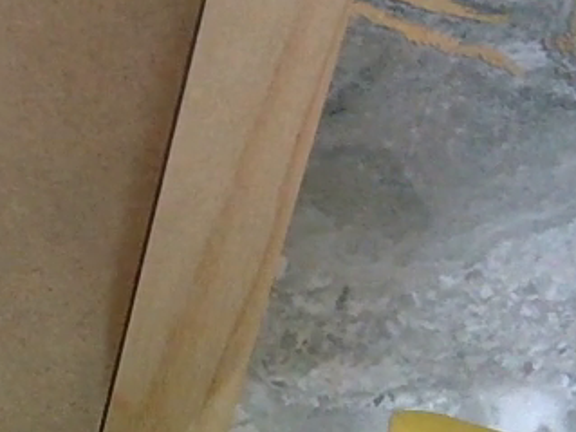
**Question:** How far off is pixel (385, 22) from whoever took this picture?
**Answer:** Its depth is about 3.6in.

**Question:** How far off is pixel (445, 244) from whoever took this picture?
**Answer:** Its depth is about 4.0in.

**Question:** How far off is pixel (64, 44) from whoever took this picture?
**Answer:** Its depth is about 3.4in.

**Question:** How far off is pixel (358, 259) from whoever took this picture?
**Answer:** Its depth is about 4.0in.

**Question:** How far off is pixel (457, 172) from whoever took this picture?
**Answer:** Its depth is about 3.9in.

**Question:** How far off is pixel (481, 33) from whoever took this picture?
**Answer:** Its depth is about 3.7in.

